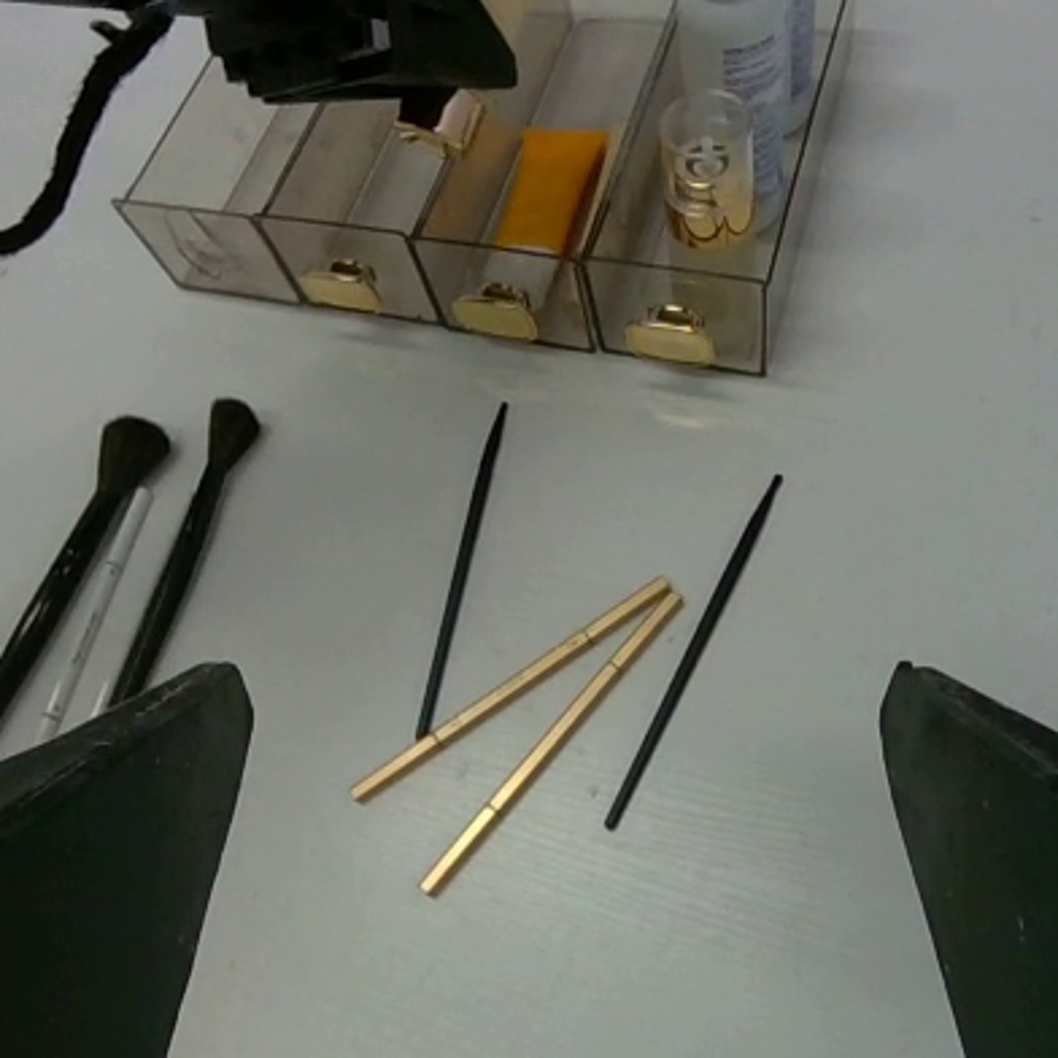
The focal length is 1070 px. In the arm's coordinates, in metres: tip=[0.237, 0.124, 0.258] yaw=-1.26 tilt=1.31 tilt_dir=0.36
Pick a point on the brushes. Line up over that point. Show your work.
Brushes: at (55, 595)
Going straight down, the gripper lands at: (685, 911)
Gap right in the image ≈ -0.279 m
Gap up in the image ≈ 0.139 m
Image right, in the arm's axes = (cos(yaw), sin(yaw)) = (cos(-1.26), sin(-1.26)) = (0.306, -0.952)
Image up, in the arm's axes = (-sin(yaw), cos(yaw)) = (0.952, 0.306)
Move = gap right × image right + gap up × image up = -0.279 × (0.306, -0.952) + 0.139 × (0.952, 0.306) = (0.047, 0.308) m
Target = tip + move = (0.237, 0.124) + (0.047, 0.308) = (0.284, 0.432) m
Distance to move = √(0.047² + 0.308²) = 0.312 m
Lined up before the move (within 0.02 m)? 0.312 ≥ 0.02, so no
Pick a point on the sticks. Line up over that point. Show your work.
Sticks: at (516, 692)
Going straight down, the gripper lands at: (685, 911)
Gap right in the image ≈ -0.063 m
Gap up in the image ≈ 0.084 m
Image right, in the arm's axes = (cos(yaw), sin(yaw)) = (cos(-1.26), sin(-1.26)) = (0.306, -0.952)
Image up, in the arm's axes = (-sin(yaw), cos(yaw)) = (0.952, 0.306)
Move = gap right × image right + gap up × image up = -0.063 × (0.306, -0.952) + 0.084 × (0.952, 0.306) = (0.061, 0.086) m
Target = tip + move = (0.237, 0.124) + (0.061, 0.086) = (0.298, 0.210) m
Distance to move = √(0.061² + 0.086²) = 0.105 m
Lined up before the move (within 0.02 m)? 0.105 ≥ 0.02, so no
